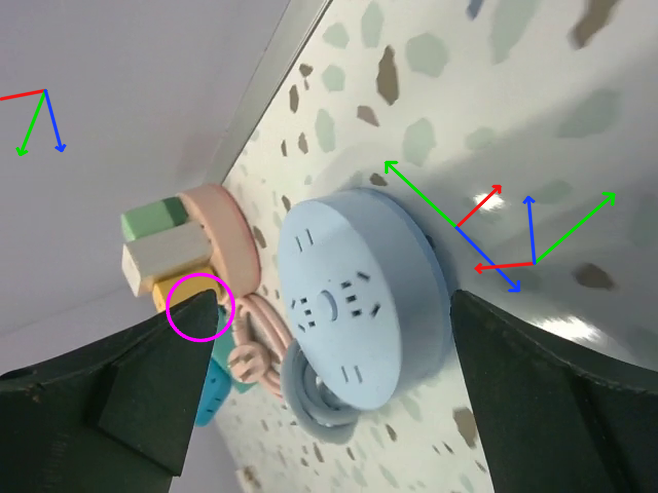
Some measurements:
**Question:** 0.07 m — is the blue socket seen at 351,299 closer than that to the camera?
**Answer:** nope

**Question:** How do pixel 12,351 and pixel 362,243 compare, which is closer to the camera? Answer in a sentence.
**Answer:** Pixel 362,243 is closer.

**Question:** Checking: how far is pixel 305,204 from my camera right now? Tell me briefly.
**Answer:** 0.181 m or so.

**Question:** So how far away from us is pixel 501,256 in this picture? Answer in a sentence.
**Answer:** It's 0.143 m away.

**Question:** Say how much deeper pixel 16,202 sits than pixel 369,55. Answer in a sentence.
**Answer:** Pixel 16,202 sits 0.101 m further back.

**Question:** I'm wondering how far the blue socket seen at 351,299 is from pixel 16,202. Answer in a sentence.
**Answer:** That's roughly 0.236 m.

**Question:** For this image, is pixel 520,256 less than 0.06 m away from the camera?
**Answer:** nope

